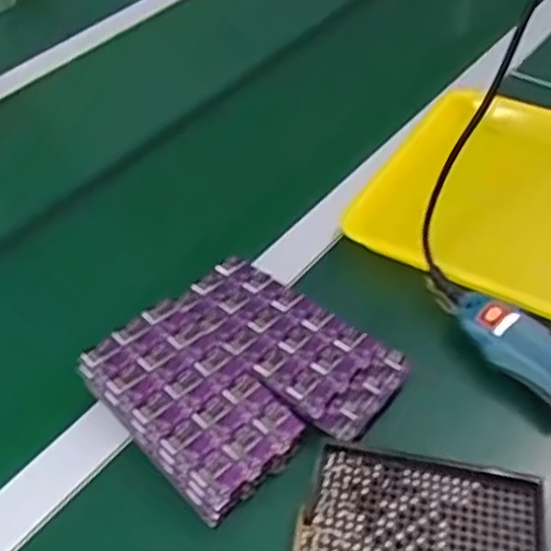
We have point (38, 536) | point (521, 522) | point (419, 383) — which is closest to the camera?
point (521, 522)

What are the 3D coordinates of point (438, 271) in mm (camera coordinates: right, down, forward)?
(126, -4, 571)

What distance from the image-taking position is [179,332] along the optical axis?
1.690 ft

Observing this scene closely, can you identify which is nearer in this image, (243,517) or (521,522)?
(521,522)

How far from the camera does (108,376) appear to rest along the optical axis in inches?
19.58

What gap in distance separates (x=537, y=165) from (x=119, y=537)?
0.507 m

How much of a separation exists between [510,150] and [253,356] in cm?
36.9

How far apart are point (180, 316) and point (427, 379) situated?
188mm

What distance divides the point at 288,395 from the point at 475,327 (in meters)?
0.144

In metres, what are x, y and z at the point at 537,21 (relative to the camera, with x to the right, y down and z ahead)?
(0.393, -0.382, 1.099)

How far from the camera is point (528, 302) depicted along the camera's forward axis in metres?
0.556

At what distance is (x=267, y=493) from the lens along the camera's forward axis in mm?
495

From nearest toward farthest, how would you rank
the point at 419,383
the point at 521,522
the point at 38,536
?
the point at 521,522 → the point at 38,536 → the point at 419,383

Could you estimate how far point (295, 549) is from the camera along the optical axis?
0.436m

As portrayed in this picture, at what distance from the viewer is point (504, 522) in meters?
0.441

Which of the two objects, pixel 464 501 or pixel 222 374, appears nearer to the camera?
pixel 464 501

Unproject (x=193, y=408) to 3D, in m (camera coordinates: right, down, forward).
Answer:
(-0.054, 0.087, 0.485)

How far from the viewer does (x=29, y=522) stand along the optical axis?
49.1 cm

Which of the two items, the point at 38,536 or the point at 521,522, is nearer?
the point at 521,522

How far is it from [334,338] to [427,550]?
5.97 inches

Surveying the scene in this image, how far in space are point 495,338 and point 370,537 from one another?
0.166 m

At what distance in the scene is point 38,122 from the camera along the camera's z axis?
1.289 metres

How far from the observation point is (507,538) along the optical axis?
43.5 centimetres
